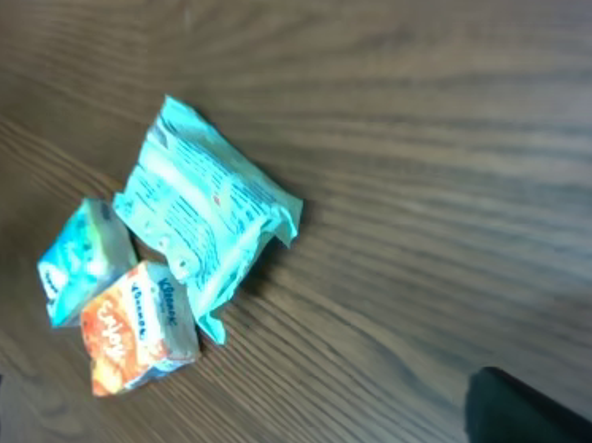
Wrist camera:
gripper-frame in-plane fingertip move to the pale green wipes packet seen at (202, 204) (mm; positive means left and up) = [21, -31]
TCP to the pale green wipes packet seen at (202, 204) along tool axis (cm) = 15
